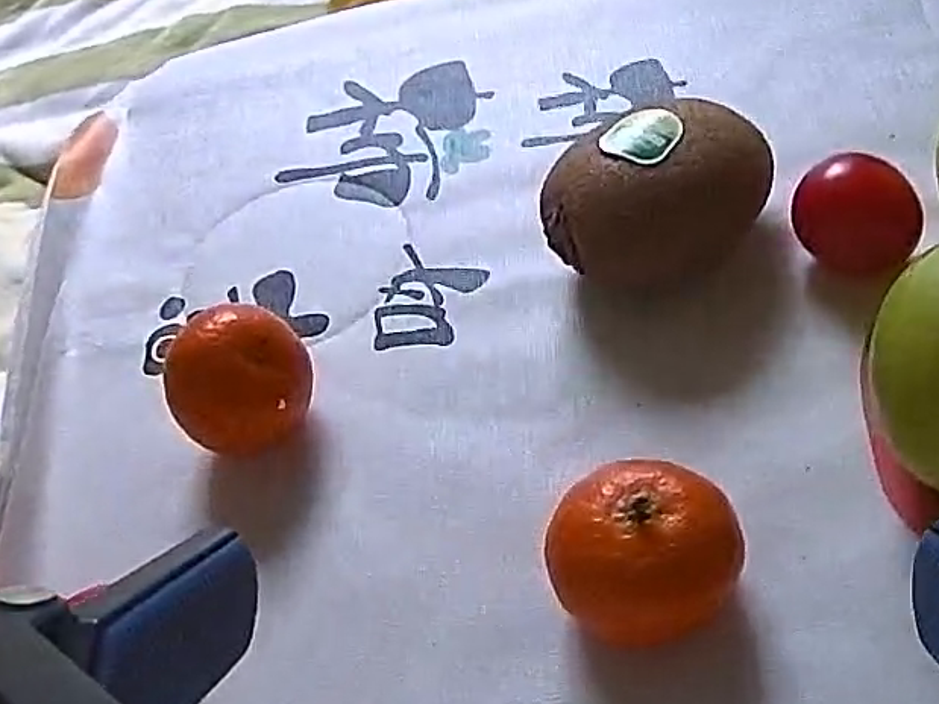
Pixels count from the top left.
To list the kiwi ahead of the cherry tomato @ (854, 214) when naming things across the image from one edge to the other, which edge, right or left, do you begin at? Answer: left
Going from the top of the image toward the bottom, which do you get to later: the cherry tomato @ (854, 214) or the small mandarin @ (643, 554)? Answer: the small mandarin
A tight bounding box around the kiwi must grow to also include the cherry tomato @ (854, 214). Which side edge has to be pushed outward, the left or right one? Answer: right
